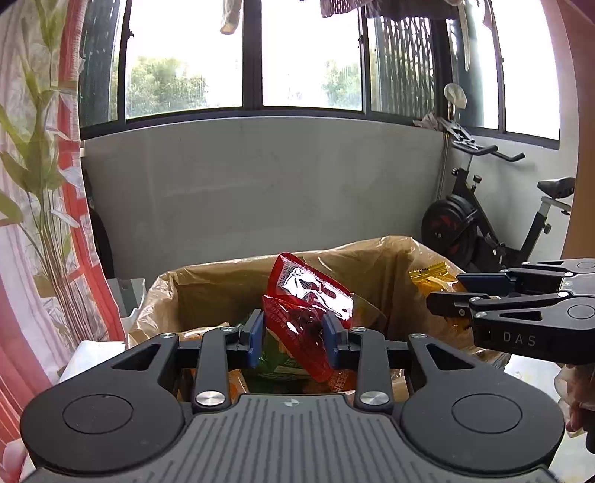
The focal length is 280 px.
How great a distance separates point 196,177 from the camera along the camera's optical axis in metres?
1.286

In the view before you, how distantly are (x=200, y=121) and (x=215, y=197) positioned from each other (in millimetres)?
396

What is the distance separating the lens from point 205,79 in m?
1.234

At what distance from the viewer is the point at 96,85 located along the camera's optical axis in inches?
41.05

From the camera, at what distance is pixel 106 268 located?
109.6 centimetres

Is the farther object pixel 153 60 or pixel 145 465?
pixel 153 60

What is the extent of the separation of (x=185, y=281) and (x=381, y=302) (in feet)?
0.791

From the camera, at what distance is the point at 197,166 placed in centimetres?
126.8

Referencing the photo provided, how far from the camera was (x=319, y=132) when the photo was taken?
1.409 m

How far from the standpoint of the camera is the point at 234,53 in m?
1.221

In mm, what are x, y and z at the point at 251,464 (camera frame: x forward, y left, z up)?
(41, 8, -40)

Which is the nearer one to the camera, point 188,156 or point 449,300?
point 449,300

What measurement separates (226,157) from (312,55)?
833 millimetres

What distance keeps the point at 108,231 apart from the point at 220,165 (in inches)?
26.79

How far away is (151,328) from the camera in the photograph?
0.187 m

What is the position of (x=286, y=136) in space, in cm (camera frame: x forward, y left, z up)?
(136.3, 2.9, 60.1)

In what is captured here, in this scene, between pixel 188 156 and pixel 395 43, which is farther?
pixel 395 43

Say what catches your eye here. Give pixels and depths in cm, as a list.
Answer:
- exercise bike (488,229): 122.8 cm
- open cardboard box (208,282): 28.8 cm
- red snack packet (303,308): 15.6 cm
